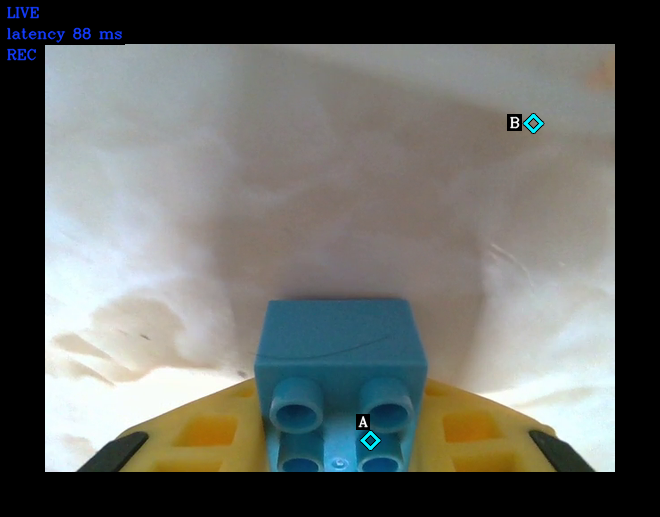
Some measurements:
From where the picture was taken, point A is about 71 mm away.
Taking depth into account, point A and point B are 67 mm apart.
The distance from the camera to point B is 60 mm.
